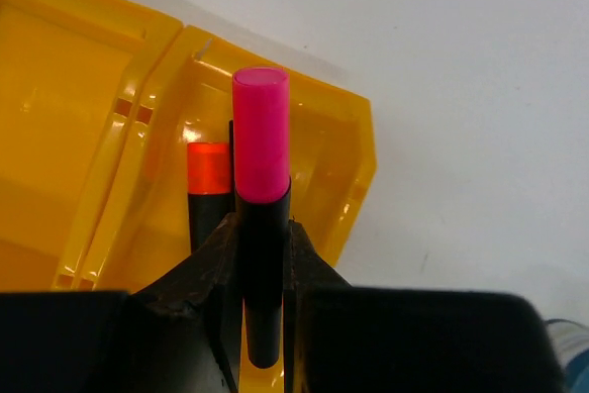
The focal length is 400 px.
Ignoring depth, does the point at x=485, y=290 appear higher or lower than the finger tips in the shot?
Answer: lower
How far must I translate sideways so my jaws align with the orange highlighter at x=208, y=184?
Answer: left 1.6in
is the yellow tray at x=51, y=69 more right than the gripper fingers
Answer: no
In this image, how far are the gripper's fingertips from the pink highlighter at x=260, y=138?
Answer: about 2.3in
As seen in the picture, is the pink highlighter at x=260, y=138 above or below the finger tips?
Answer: above
